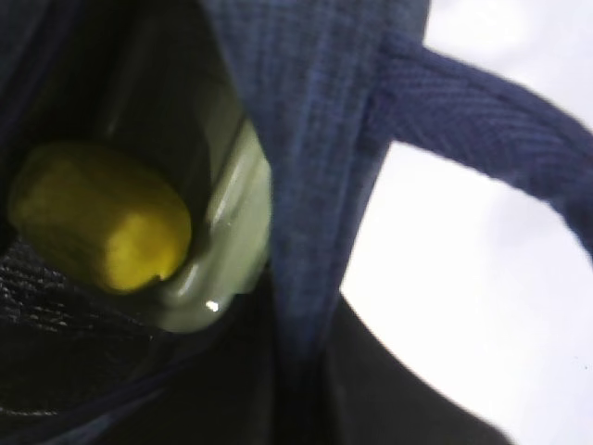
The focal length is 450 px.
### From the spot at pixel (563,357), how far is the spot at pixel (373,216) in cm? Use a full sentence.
The actual distance between the spot at pixel (563,357) and the spot at pixel (373,216) is close to 16.8 centimetres.

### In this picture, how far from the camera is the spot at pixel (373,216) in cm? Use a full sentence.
The spot at pixel (373,216) has a depth from the camera of 27.8 centimetres.

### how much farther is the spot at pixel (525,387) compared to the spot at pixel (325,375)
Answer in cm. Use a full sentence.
The front-to-back separation from the spot at pixel (325,375) back to the spot at pixel (525,387) is 23.5 centimetres.

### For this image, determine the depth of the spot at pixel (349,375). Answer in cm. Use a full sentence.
Judging by eye, the spot at pixel (349,375) is 7.3 centimetres from the camera.

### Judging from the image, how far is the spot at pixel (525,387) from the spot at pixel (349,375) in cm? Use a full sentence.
The distance separating the spot at pixel (525,387) and the spot at pixel (349,375) is roughly 29.3 centimetres.

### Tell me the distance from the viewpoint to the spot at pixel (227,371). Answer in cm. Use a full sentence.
The z-distance from the camera to the spot at pixel (227,371) is 7.4 centimetres.

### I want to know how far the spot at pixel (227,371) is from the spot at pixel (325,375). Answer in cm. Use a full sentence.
The direct distance between the spot at pixel (227,371) and the spot at pixel (325,375) works out to 1.6 centimetres.

